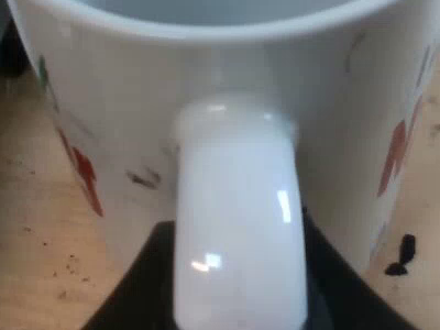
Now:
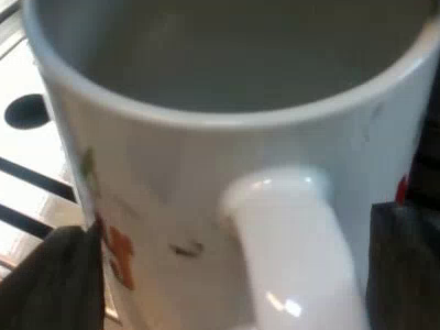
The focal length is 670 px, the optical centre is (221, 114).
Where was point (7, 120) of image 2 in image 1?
out of view
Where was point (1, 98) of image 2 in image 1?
out of view
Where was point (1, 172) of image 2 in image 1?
out of view
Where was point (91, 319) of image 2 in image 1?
on the gripper
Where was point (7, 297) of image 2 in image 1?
on the gripper
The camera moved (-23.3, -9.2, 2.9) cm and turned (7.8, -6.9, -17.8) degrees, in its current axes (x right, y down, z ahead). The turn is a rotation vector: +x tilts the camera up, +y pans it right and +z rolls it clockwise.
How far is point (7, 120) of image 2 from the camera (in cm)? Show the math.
In image 1: out of view, so can't triangulate
Depth by eye ≈ 24.8 cm
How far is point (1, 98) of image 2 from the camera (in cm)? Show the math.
In image 1: out of view, so can't triangulate
Depth by eye ≈ 25.7 cm
